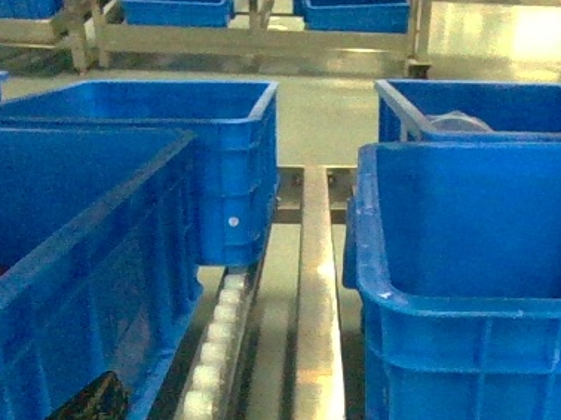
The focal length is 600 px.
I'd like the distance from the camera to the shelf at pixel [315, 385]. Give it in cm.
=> Around 45 cm.
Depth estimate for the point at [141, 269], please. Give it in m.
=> Around 0.43 m.
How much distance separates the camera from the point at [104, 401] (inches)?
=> Around 4 in.
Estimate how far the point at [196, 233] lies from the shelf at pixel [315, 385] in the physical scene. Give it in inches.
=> Around 10 in.
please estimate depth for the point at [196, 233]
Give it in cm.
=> Around 65 cm.
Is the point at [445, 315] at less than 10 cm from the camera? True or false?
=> False.
